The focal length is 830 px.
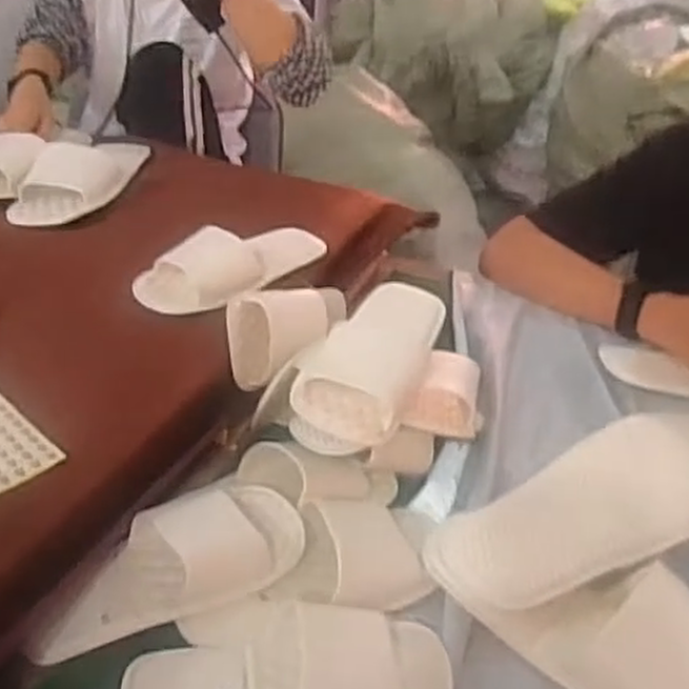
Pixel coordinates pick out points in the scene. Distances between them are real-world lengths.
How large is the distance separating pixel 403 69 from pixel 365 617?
93.77 inches

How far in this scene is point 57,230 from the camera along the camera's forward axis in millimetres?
972

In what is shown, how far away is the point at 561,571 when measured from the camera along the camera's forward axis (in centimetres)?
68.2

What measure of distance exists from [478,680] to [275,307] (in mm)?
374

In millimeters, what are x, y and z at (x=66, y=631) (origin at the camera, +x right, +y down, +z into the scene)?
(-209, 217, 595)

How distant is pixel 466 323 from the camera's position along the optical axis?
1023mm

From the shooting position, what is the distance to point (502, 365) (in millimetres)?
924

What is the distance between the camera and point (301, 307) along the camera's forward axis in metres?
0.82

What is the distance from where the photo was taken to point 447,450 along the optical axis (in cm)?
81.5

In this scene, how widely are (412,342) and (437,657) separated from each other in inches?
11.33

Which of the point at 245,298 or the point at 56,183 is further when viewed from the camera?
the point at 56,183

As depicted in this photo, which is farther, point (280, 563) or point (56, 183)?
point (56, 183)

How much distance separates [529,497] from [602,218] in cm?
62.0

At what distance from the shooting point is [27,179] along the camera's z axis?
3.265ft

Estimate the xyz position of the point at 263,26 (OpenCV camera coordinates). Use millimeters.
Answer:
(-119, -450, 1181)

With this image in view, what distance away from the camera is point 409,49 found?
2732 mm

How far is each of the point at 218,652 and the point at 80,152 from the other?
699 millimetres

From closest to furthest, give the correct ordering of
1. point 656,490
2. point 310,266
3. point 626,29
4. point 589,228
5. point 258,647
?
point 258,647 < point 656,490 < point 310,266 < point 589,228 < point 626,29

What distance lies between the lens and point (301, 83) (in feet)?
3.96

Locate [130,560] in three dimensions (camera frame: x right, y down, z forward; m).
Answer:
(-0.177, 0.178, 0.661)

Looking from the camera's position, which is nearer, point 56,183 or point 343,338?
point 343,338

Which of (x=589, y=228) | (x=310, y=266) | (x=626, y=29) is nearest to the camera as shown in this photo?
(x=310, y=266)

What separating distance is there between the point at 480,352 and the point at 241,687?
1.622ft
